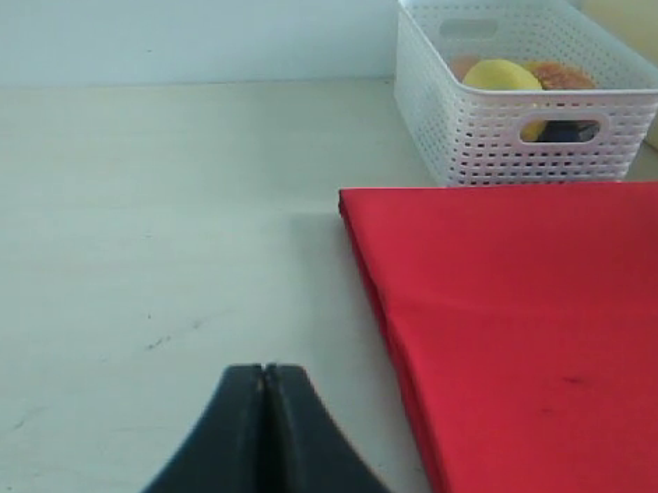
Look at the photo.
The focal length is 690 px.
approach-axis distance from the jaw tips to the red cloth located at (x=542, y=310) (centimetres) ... 23.8
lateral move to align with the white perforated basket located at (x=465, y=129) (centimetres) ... 13.4 right
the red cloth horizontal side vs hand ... right
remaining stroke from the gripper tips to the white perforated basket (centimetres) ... 35.6
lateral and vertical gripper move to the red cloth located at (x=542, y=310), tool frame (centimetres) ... 15.1 right / 10.1 down
